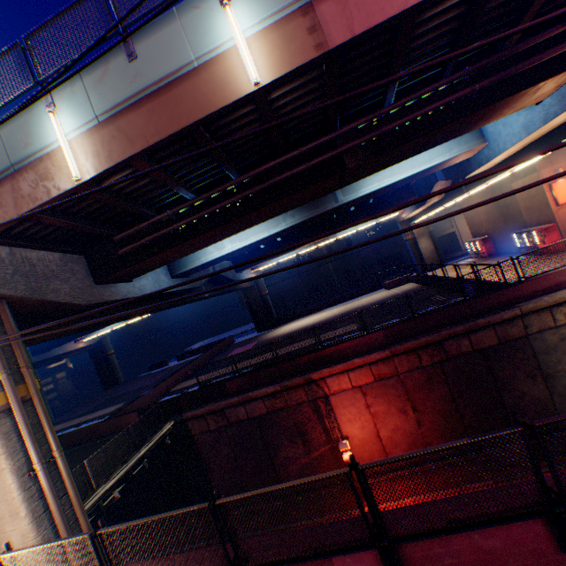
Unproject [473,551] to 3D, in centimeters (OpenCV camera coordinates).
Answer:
(269, 379, 400)

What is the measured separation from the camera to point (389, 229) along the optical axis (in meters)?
45.5

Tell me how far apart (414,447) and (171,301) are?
1591cm

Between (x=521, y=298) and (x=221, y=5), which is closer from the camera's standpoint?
(x=221, y=5)

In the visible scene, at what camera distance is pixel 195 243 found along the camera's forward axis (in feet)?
37.0

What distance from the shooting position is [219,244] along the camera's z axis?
52.4 ft

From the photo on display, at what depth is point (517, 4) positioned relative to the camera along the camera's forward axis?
23.1 feet

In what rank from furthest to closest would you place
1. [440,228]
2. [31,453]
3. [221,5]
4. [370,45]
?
1. [440,228]
2. [31,453]
3. [370,45]
4. [221,5]

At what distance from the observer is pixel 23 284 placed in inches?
343

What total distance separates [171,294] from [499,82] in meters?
17.7

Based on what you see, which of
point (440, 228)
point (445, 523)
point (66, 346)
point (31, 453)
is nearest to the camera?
point (445, 523)

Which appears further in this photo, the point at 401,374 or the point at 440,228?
the point at 440,228

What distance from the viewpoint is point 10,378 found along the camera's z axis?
7754mm

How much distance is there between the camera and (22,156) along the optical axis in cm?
743

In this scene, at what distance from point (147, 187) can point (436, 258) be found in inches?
1307

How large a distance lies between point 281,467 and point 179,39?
18.4 meters

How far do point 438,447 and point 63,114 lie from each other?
34.6ft

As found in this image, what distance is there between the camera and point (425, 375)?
14.0m

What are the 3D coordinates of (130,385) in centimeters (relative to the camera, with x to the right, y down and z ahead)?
(-1932, 1294, 3584)

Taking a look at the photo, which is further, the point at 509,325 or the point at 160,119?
the point at 509,325

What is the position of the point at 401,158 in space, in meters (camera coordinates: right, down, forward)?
(4.43, -4.63, 10.55)

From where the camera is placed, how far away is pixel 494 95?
8.52 meters

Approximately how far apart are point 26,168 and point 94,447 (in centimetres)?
1619
